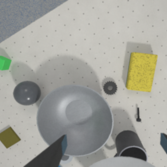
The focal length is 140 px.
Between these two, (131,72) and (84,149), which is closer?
(131,72)

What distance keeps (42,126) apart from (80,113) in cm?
10.7

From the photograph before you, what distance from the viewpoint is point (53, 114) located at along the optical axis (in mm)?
403

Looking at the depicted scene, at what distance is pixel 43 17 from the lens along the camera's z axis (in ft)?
1.234

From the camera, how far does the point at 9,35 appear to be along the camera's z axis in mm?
1301

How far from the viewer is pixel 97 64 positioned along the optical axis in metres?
0.380

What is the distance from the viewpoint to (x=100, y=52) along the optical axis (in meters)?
0.373

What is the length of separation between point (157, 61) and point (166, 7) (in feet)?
0.461

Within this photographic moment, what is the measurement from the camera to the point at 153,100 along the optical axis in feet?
1.241

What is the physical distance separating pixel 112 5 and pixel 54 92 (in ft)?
0.886

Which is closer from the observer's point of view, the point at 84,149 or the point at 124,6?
the point at 124,6

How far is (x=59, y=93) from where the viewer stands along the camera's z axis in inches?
14.62

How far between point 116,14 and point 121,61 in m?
0.122

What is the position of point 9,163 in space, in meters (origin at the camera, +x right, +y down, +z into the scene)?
(-0.239, 0.265, 0.476)

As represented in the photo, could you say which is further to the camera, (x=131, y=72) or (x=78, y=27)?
(x=78, y=27)

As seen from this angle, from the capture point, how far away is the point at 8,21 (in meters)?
1.280

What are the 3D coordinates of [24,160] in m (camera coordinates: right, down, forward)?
(-0.191, 0.252, 0.467)

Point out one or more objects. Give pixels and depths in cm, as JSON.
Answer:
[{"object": "mug", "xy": [129, 141], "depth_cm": 34.9}, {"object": "sponge", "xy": [141, 71], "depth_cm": 34.1}, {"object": "cube", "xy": [1, 62], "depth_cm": 38.3}, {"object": "ball", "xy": [27, 93], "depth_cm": 35.4}, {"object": "bolt", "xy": [138, 115], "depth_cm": 38.2}, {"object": "gear", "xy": [111, 91], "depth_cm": 37.7}]
